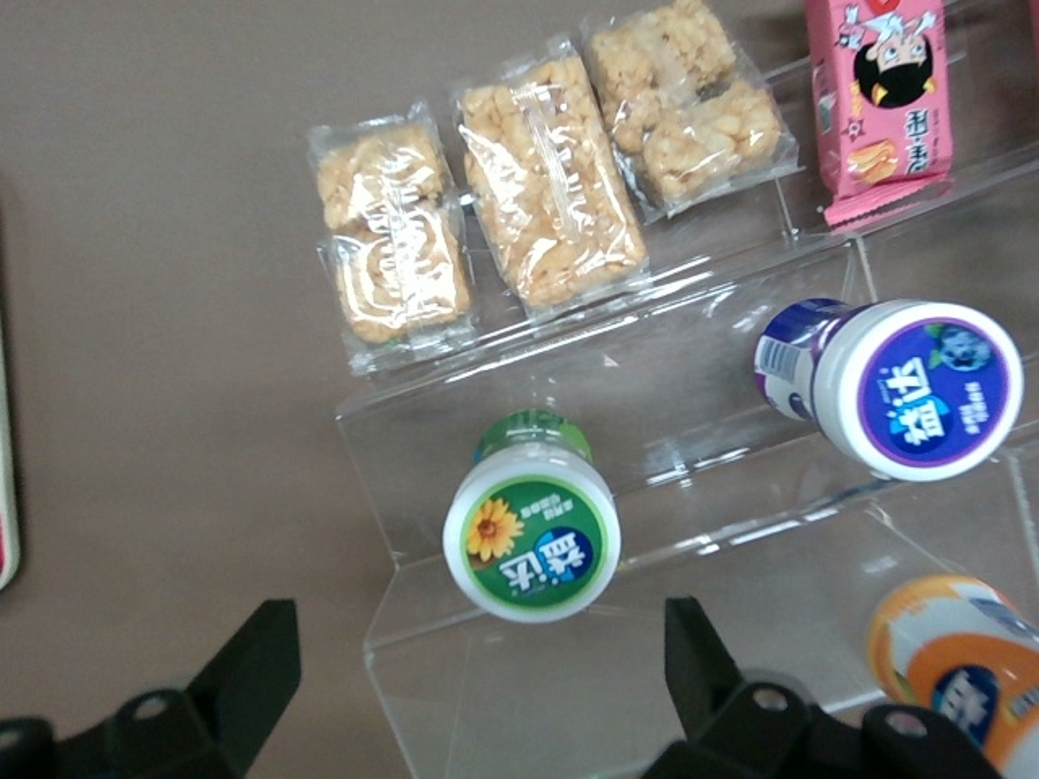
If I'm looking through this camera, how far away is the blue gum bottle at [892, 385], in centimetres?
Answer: about 18.4 centimetres
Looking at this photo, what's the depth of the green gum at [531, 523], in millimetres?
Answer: about 191 millimetres
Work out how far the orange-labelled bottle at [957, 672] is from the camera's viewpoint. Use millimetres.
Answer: about 177 millimetres
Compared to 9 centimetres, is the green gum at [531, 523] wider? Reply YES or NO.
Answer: NO
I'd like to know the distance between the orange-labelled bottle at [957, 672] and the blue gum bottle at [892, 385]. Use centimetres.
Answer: about 8.4 centimetres
